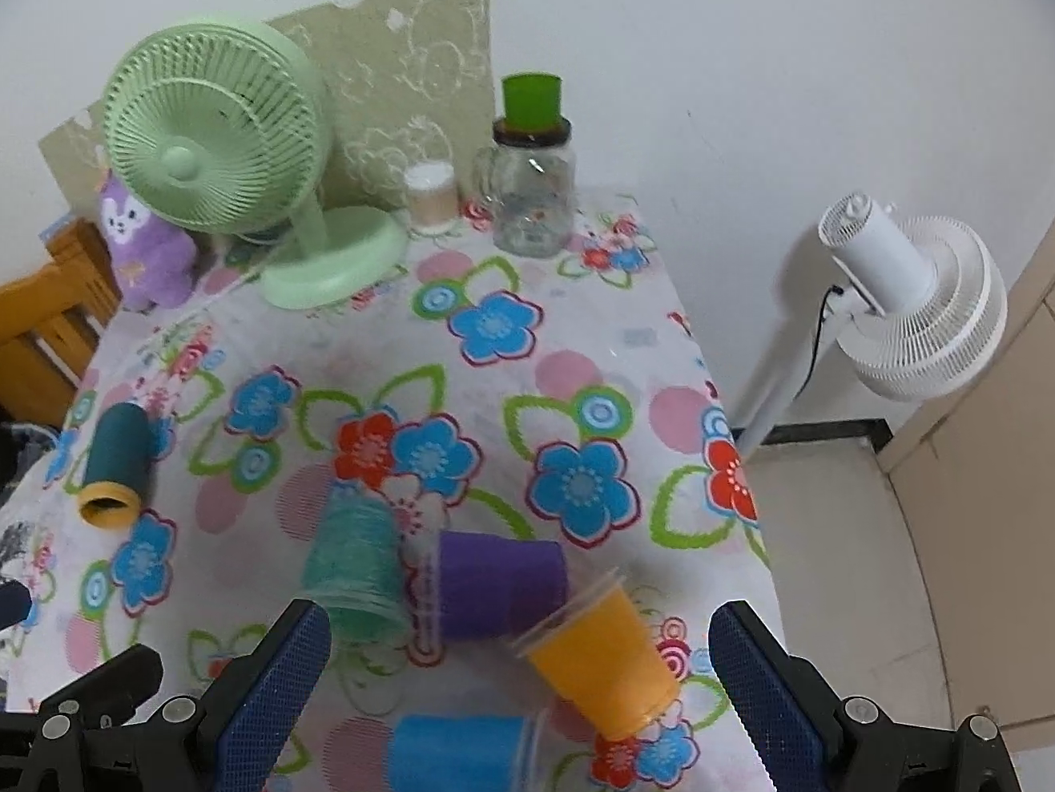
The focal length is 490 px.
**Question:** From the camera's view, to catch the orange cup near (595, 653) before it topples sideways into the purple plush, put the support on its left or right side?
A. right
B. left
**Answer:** B

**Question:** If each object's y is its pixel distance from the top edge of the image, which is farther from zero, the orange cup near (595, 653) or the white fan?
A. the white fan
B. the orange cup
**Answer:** B

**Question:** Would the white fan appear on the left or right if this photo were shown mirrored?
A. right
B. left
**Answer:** B

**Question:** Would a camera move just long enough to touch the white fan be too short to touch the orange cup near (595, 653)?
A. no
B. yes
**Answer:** A

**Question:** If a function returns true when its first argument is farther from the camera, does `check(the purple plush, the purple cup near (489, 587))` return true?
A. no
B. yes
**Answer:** B

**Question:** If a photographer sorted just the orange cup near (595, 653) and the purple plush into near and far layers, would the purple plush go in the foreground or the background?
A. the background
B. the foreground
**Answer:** A

